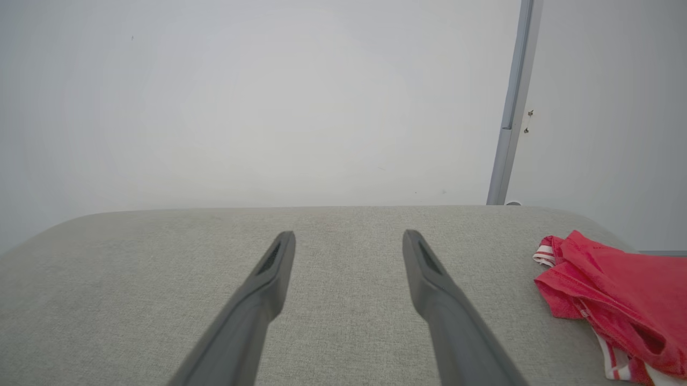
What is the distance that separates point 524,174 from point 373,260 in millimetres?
506

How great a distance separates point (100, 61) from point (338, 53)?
473mm

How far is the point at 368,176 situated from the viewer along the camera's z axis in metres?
0.623

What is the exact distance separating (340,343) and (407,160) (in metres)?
0.449

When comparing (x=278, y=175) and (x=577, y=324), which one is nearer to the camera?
(x=577, y=324)

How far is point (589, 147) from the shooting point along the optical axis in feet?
1.900

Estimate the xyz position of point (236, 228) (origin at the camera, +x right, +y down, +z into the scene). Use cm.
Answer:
(-17.4, 5.7, 43.1)

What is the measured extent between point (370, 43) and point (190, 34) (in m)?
0.340

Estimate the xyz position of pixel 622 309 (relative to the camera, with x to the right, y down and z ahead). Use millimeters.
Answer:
(220, 91, 197)

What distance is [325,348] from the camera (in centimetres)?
23.4

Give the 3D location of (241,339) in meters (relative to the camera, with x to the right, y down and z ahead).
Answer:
(-0.025, 0.037, 0.066)

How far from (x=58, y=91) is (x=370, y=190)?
70.1 cm

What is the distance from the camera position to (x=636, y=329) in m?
0.194

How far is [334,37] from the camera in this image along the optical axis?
0.498m

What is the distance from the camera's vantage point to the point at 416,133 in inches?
22.70

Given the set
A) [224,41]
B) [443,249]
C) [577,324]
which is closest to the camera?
[577,324]

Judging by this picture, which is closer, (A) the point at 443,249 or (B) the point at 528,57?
(A) the point at 443,249

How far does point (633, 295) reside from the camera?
21.0 centimetres

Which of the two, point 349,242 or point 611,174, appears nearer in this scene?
point 349,242

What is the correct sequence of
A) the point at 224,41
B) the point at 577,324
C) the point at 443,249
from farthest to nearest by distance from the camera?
the point at 224,41
the point at 443,249
the point at 577,324

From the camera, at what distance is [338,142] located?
588 mm

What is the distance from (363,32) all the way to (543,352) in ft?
1.749

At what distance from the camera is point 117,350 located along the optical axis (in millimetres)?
246
